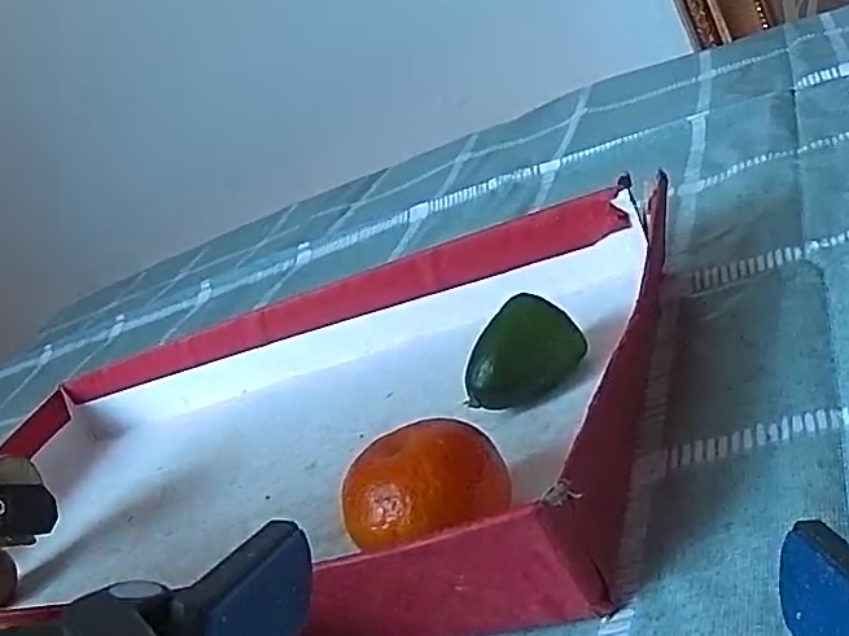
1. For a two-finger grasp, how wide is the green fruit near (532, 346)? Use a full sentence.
Width-wise, the green fruit near (532, 346) comes in at 2.9 centimetres.
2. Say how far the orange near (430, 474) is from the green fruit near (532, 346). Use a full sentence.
The segment joining the orange near (430, 474) and the green fruit near (532, 346) has a length of 7.6 centimetres.
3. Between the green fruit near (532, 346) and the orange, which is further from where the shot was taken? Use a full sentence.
Between the orange and the green fruit near (532, 346), the more distant from the lens is the green fruit.
